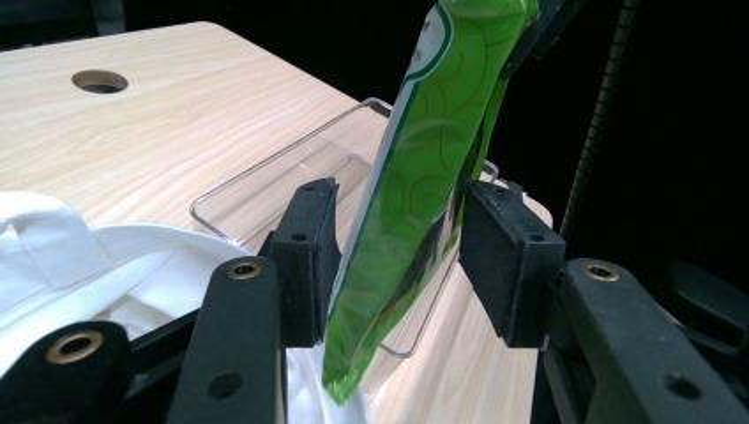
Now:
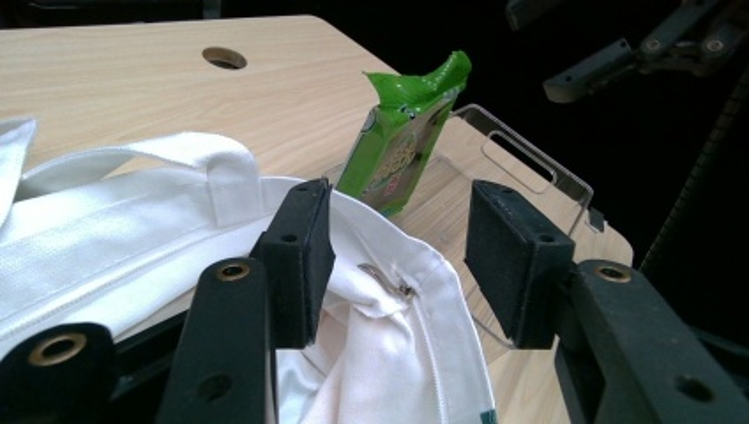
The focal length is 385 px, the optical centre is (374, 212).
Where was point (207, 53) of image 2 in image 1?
[79, 79]
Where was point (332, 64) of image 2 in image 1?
[230, 72]
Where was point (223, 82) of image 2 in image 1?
[99, 109]
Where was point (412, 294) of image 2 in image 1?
hidden
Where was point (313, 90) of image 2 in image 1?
[208, 104]
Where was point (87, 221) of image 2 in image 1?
out of view
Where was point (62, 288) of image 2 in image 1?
out of view
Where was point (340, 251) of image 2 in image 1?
hidden
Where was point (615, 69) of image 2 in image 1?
moved
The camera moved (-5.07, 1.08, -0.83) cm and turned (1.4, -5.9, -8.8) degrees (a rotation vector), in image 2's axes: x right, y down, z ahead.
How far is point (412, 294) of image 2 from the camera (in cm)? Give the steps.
In image 1: hidden, so can't triangulate
Depth by eye ≈ 20.8 cm
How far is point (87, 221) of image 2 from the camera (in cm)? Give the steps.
In image 1: out of view, so can't triangulate
Depth by eye ≈ 16.2 cm
